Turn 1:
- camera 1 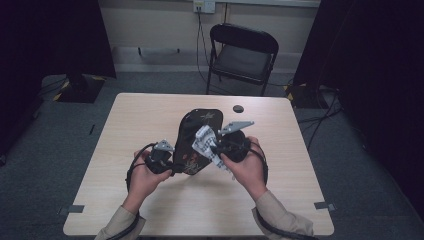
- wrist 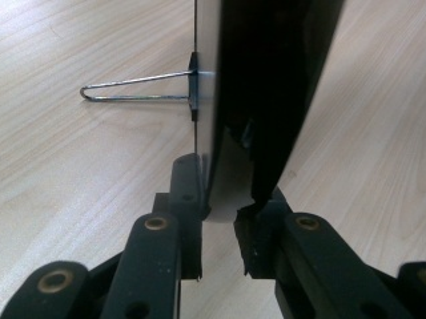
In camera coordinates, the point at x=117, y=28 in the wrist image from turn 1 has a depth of twenty-one centimetres.
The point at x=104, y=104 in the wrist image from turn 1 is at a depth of eighteen centimetres.
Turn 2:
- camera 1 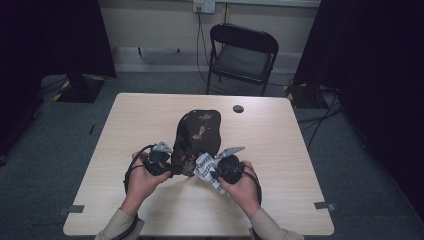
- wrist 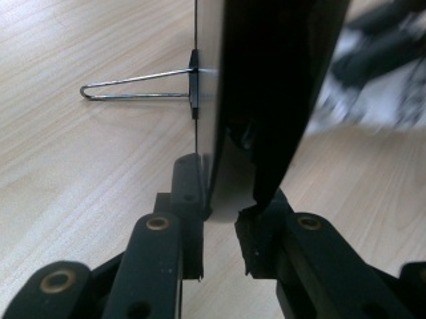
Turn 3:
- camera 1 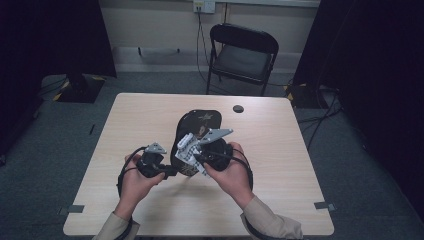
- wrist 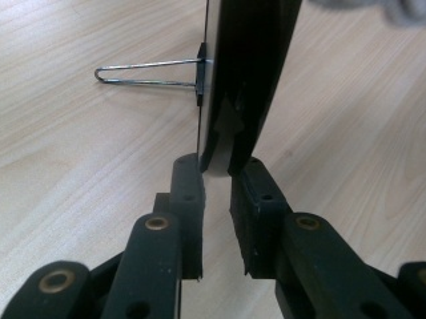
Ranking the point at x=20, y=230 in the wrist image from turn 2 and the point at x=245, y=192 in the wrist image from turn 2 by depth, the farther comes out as the point at x=20, y=230 in the wrist image from turn 2.
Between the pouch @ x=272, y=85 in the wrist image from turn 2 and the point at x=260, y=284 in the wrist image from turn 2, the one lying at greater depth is the point at x=260, y=284 in the wrist image from turn 2.
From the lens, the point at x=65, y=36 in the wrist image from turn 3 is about twenty centimetres away.
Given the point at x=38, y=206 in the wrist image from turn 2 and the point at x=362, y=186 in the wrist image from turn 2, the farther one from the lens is the point at x=362, y=186 in the wrist image from turn 2.
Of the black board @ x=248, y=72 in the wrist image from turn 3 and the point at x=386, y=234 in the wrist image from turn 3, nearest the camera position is the black board @ x=248, y=72 in the wrist image from turn 3.
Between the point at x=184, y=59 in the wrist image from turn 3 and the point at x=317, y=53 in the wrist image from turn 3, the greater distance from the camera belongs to the point at x=317, y=53 in the wrist image from turn 3.
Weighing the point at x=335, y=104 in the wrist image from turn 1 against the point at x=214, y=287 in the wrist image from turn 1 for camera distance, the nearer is the point at x=214, y=287 in the wrist image from turn 1.
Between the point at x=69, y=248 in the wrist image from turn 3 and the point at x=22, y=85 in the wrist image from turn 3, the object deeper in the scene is the point at x=22, y=85 in the wrist image from turn 3.
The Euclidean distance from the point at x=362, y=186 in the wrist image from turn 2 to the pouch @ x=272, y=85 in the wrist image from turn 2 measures nineteen centimetres.
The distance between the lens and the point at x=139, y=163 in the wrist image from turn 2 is seventeen centimetres.
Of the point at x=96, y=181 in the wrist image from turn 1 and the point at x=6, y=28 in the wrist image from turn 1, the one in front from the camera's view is the point at x=96, y=181 in the wrist image from turn 1.
